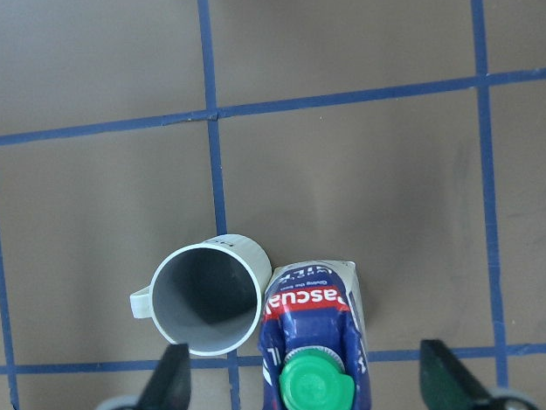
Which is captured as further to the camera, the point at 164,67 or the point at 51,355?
the point at 51,355

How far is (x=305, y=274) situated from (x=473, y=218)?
19.3cm

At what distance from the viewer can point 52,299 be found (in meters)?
0.412

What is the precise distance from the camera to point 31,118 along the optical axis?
405mm

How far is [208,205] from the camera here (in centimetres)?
38.6

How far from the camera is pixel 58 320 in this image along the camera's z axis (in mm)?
412

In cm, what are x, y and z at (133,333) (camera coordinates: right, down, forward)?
(-13.9, 12.8, 40.2)

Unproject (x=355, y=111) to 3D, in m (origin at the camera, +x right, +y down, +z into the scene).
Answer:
(0.075, -0.084, 0.363)

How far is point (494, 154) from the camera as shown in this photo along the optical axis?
0.350 meters

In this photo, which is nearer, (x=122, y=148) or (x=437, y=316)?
(x=437, y=316)

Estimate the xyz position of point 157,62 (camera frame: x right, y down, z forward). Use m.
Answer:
(-0.110, -0.136, 0.384)

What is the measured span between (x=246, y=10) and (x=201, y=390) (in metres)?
0.364

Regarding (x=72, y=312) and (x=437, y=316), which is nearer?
(x=437, y=316)

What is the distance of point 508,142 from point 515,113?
0.025m

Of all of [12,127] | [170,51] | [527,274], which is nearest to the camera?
[527,274]

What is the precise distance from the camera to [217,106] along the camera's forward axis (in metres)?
0.379

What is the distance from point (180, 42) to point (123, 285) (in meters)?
0.241

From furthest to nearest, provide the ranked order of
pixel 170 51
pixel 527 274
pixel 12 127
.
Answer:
pixel 12 127 → pixel 170 51 → pixel 527 274

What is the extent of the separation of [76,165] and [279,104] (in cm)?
20.9

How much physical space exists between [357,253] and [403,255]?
0.040m

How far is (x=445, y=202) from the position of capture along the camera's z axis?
1.171ft

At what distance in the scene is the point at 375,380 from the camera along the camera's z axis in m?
0.373

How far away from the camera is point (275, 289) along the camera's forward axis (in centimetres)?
23.8
